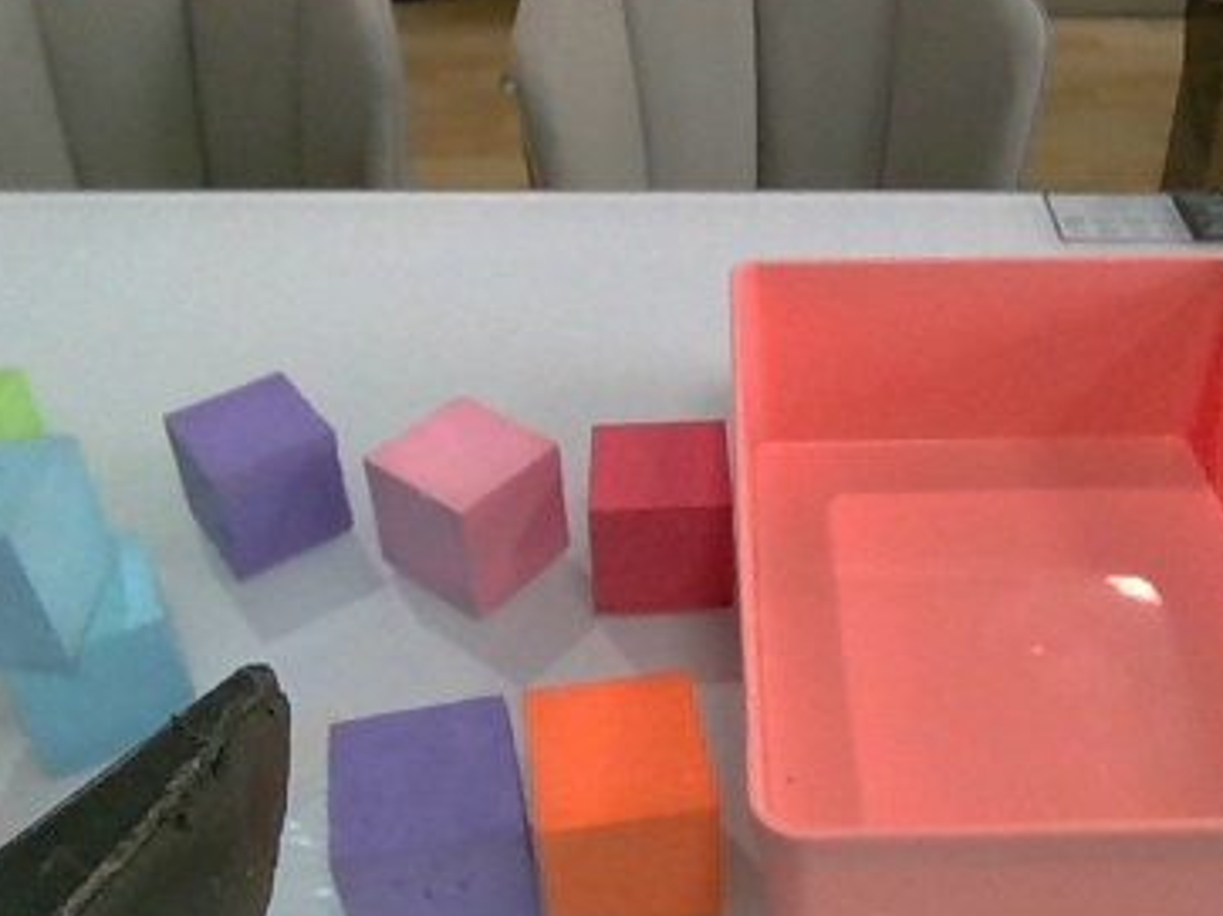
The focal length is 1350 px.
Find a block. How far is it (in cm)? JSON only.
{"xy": [430, 826], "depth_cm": 41.6}
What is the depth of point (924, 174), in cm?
121.8
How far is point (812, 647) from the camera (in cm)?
56.4
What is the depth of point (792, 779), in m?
0.505
